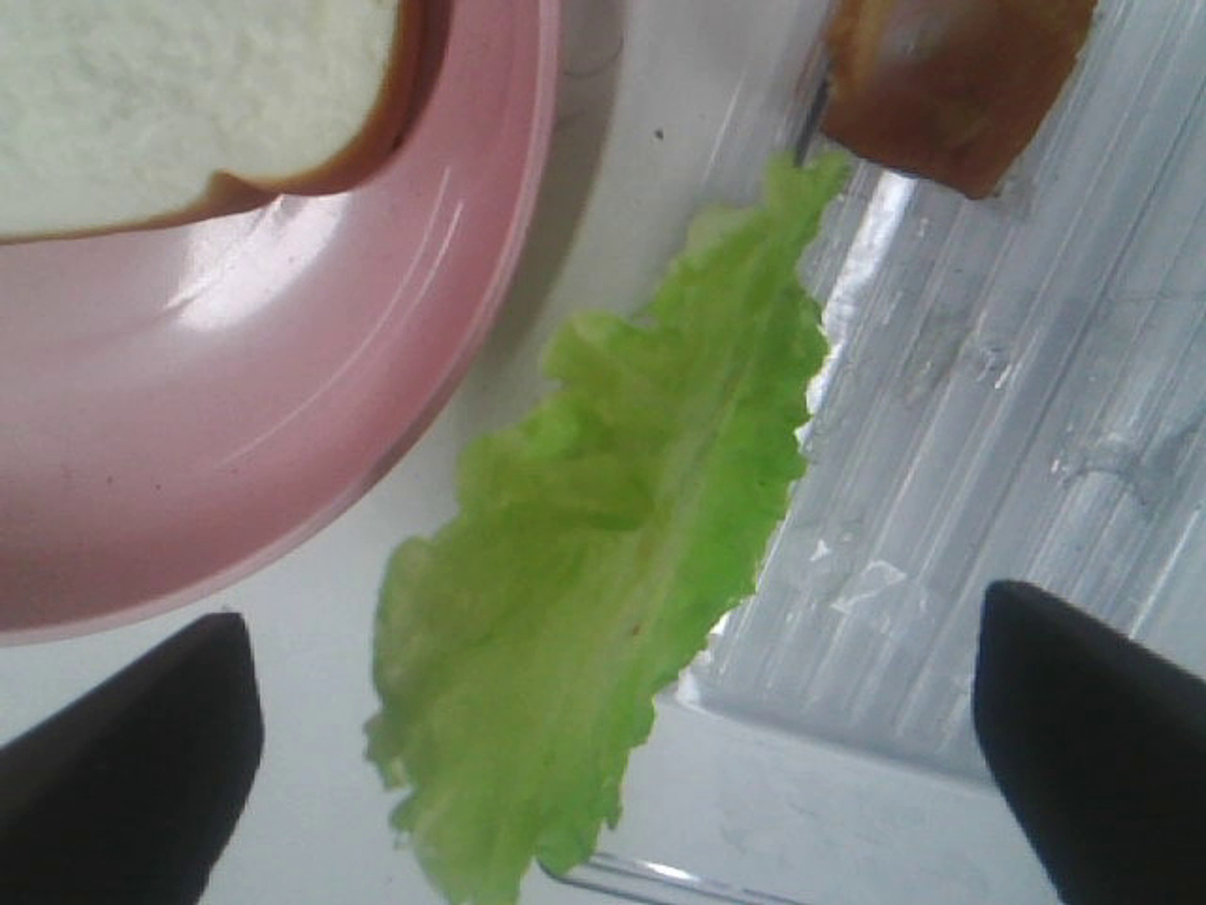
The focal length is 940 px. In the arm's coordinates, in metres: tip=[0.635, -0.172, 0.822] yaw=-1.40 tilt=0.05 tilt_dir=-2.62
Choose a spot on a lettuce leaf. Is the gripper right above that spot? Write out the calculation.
Lettuce leaf: at (603, 568)
Going straight down, the gripper lands at: (602, 627)
Error right in the picture: about 0.000 m
Error up in the picture: about 0.009 m
Picture right, in the arm's axes = (cos(yaw), sin(yaw)) = (cos(-1.40), sin(-1.40)) = (0.170, -0.985)
Picture up, in the arm's axes = (-sin(yaw), cos(yaw)) = (0.985, 0.170)
Move = error right * picture right + error up * picture up = 0.000 * (0.170, -0.985) + 0.009 * (0.985, 0.170) = (0.009, 0.002) m
Target = tip + move = (0.635, -0.172) + (0.009, 0.002) = (0.644, -0.170) m
Length of the move = sqrt(0.009^2 + 0.002^2) = 0.009 m
Lined up (within 0.02 m)? 0.009 < 0.02, so yes
